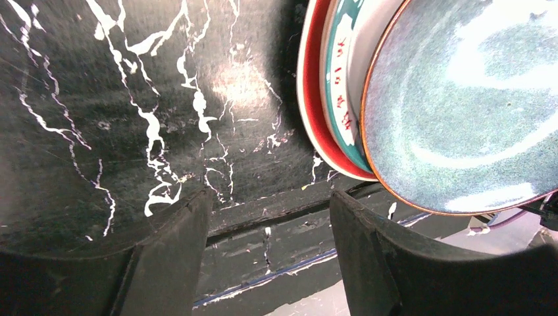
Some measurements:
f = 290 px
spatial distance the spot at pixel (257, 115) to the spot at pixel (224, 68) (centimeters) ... 4.2
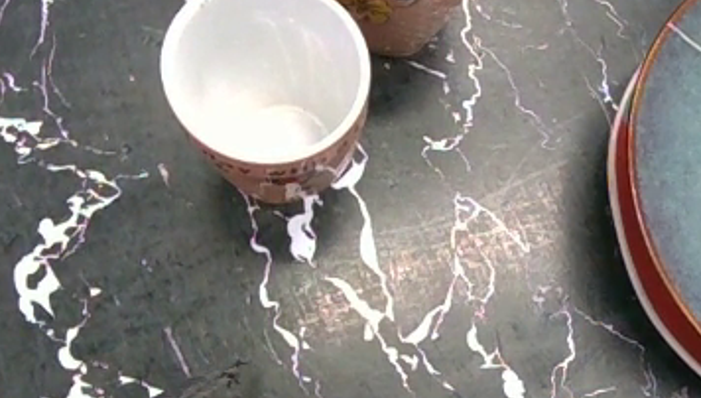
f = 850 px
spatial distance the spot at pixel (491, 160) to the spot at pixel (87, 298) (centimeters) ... 18.0
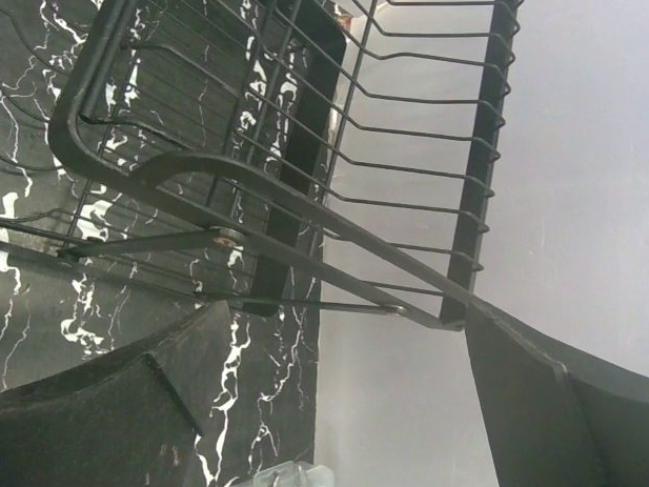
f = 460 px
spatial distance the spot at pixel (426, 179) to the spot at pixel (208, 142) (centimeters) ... 21.3
